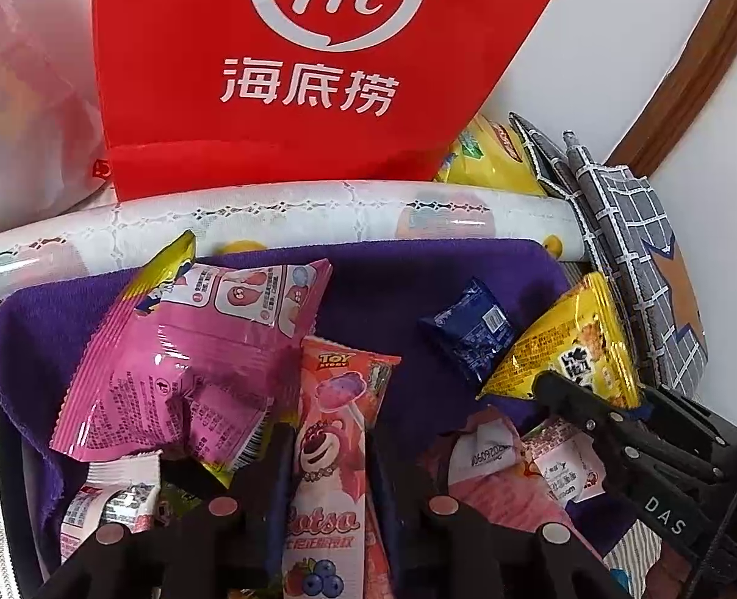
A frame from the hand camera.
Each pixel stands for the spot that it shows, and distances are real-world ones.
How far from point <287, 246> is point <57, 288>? ~11.2 centimeters
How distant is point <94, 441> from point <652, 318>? Straight line: 38.4 centimeters.
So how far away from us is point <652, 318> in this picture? About 25.7 centimeters.
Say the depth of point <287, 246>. The depth is 17.9 centimeters.
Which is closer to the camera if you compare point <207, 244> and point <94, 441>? Point <94, 441>, it seems.
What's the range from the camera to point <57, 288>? 12.3 centimeters, roughly.
